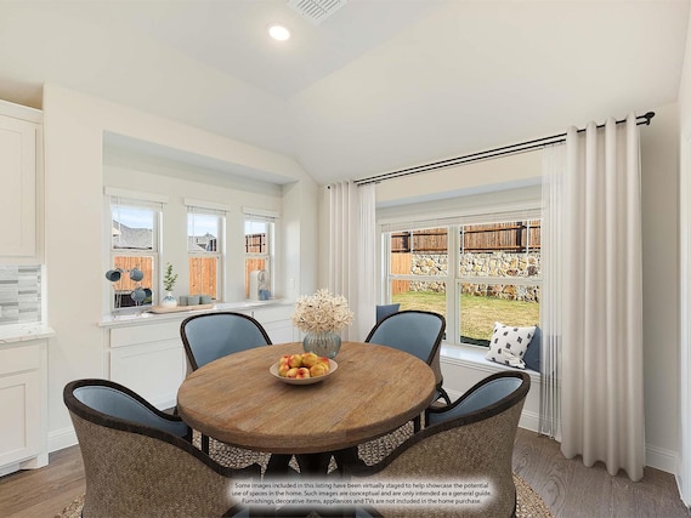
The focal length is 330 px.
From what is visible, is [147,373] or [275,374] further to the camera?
[147,373]

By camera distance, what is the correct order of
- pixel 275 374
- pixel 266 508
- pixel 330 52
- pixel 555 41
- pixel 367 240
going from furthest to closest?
pixel 367 240 > pixel 330 52 > pixel 555 41 > pixel 275 374 > pixel 266 508

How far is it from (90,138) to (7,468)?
231 centimetres

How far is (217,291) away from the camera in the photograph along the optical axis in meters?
3.96

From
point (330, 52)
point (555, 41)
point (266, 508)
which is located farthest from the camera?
point (330, 52)

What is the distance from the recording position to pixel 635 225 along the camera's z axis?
1.96 meters

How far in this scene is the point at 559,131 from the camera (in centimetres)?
235

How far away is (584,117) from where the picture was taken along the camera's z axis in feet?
7.23

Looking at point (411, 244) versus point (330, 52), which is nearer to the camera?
point (330, 52)

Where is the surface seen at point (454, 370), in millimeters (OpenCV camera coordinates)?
(1046, 1062, 3064)

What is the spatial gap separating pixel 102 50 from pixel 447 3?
241 centimetres

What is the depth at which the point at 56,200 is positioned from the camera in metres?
2.49

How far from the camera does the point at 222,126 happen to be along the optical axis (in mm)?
3344

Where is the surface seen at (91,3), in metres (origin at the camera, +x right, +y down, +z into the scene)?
(-1.59, -1.61, 2.15)

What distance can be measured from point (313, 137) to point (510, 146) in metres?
1.98

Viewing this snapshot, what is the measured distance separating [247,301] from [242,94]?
231 cm

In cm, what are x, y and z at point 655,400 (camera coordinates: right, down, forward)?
(202, 93, 203)

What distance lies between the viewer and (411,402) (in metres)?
1.31

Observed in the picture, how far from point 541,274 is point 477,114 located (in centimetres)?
140

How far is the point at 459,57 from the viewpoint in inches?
88.5

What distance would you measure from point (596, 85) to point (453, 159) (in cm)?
114

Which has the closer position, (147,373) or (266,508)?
(266,508)

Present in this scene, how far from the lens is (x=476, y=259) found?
3.32m
